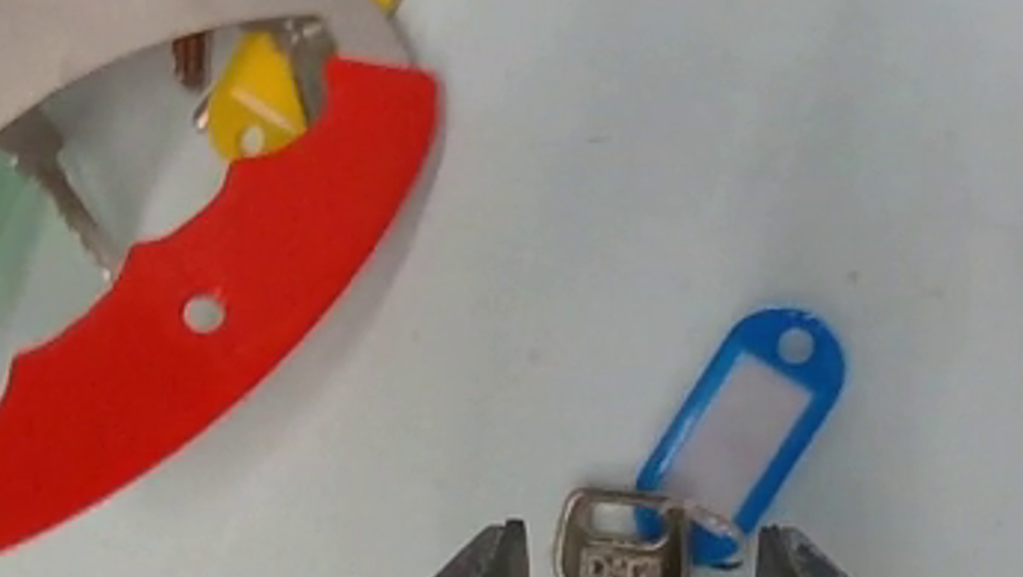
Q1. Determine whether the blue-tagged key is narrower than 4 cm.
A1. Yep

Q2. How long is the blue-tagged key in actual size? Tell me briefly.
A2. The longest side of the blue-tagged key is approximately 3.9 cm.

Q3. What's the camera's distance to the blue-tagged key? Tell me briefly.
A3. In camera coordinates, the blue-tagged key has a depth of 20.1 cm.

